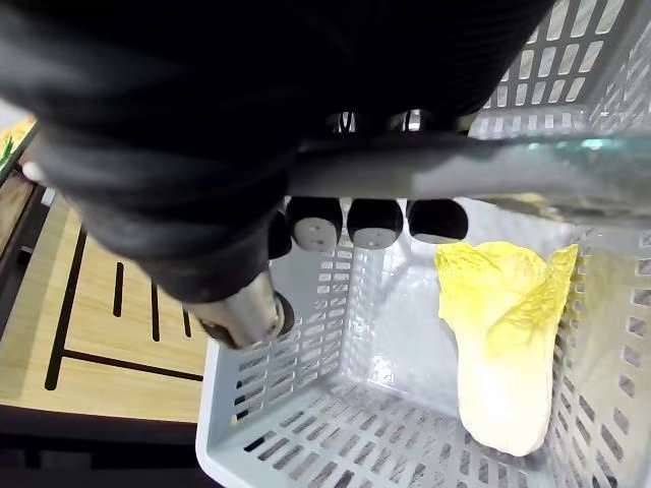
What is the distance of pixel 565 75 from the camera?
0.704ft

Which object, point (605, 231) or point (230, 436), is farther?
point (230, 436)

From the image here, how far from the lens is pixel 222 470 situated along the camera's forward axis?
211 millimetres

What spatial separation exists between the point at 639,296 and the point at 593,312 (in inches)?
1.62

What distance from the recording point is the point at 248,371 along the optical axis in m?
0.244

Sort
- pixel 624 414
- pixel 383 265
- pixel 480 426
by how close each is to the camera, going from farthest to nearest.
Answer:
pixel 383 265 > pixel 480 426 > pixel 624 414

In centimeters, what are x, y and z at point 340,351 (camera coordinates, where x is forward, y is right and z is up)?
(35.3, 2.6, -11.0)

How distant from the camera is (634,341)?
0.127 meters

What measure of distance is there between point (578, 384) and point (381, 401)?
0.172 m

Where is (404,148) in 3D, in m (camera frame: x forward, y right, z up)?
(0.075, 0.021, 0.026)

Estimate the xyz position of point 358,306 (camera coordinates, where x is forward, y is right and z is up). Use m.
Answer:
(0.350, 0.046, -0.058)

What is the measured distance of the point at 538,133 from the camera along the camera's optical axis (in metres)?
0.244

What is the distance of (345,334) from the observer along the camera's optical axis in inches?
13.91

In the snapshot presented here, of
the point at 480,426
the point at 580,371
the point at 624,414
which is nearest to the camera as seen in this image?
the point at 624,414

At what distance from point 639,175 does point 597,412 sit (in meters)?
0.149

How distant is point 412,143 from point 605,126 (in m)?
0.228

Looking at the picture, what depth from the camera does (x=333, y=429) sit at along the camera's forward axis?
0.256 m

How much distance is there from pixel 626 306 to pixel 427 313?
181mm

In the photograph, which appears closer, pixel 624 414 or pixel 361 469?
pixel 624 414

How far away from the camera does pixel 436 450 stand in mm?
240

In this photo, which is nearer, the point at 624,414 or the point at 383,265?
the point at 624,414

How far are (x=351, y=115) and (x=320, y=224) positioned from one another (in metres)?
0.033

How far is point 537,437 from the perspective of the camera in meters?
0.214
